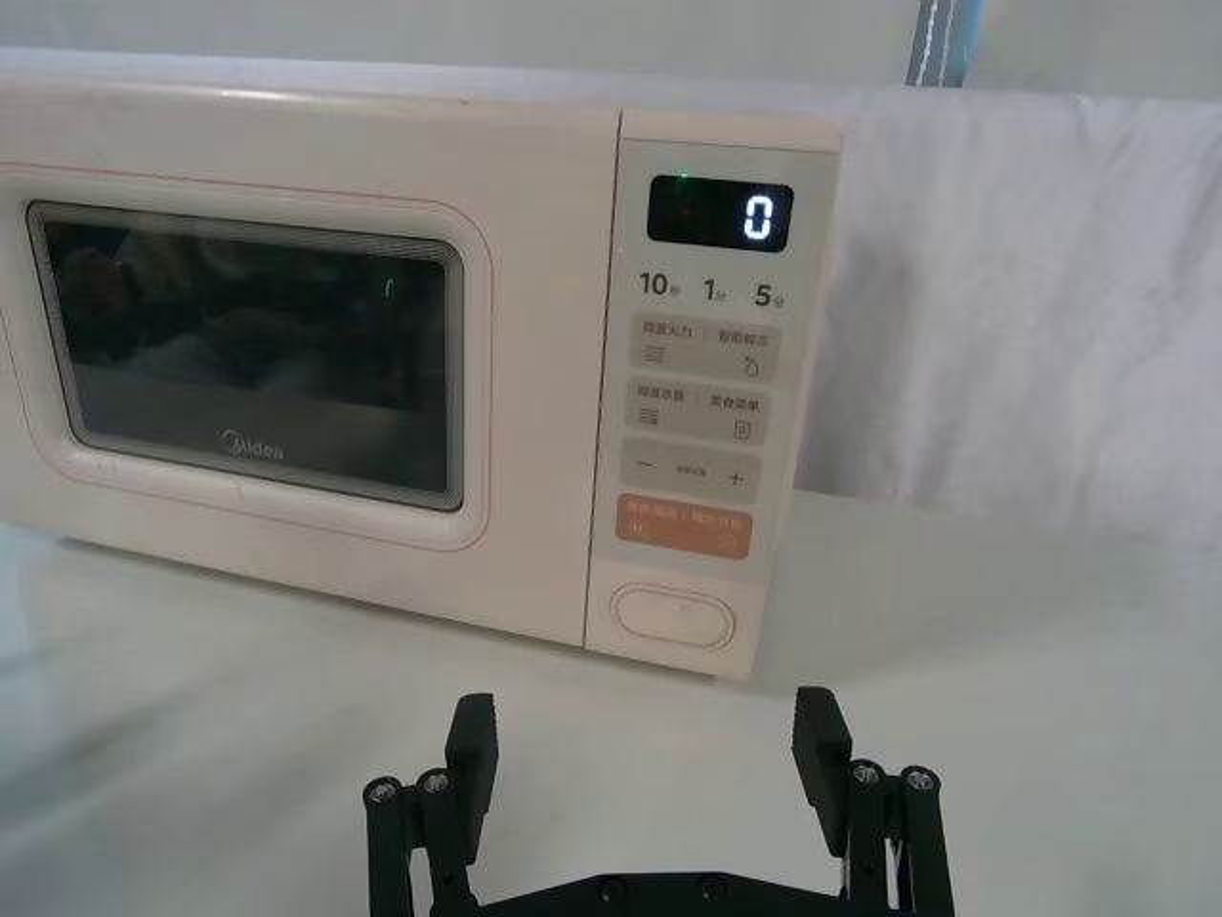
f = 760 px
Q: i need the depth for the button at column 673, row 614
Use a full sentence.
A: The depth of the button at column 673, row 614 is 34.5 centimeters.
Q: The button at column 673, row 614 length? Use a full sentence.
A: Measured along its longest side, the button at column 673, row 614 is about 5.8 centimeters.
